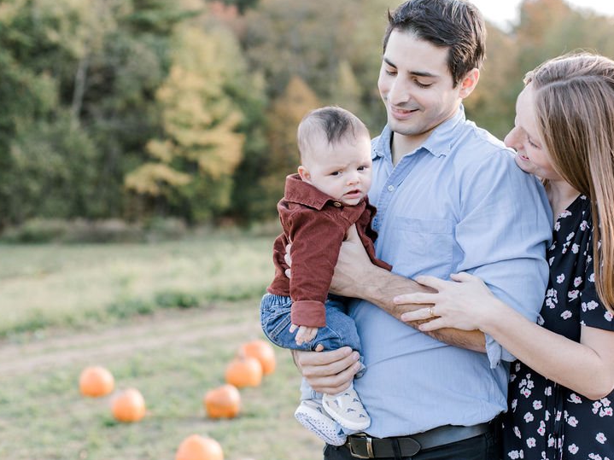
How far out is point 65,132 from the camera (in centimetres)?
3620

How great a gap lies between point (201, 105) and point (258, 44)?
8.63 m

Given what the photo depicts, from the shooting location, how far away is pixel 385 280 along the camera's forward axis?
2386 mm

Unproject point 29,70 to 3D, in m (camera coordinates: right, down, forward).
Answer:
(-12.32, -7.10, 35.71)

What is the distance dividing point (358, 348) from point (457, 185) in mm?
597

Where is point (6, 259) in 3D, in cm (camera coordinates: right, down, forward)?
(-897, 87, 2403)

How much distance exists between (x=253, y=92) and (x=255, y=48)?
13.3 ft

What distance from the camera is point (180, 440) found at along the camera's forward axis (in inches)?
240

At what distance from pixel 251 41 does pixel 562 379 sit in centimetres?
4557

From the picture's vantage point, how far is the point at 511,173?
2.34 metres

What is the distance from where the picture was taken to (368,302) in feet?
8.33

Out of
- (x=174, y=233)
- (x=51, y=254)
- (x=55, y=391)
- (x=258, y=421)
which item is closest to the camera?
(x=258, y=421)

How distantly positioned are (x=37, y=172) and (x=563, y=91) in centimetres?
3567

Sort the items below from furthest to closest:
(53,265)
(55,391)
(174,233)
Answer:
(174,233) > (53,265) > (55,391)

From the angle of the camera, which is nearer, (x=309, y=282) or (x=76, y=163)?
(x=309, y=282)

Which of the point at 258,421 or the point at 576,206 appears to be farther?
the point at 258,421

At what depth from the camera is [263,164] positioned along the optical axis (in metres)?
43.6

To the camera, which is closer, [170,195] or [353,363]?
[353,363]

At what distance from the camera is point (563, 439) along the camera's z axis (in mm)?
2276

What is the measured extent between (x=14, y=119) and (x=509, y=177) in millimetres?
35875

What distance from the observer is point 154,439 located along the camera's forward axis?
618cm

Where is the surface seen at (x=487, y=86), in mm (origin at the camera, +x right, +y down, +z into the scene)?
(10212, -8133, 44335)

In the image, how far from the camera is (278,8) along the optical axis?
4520cm
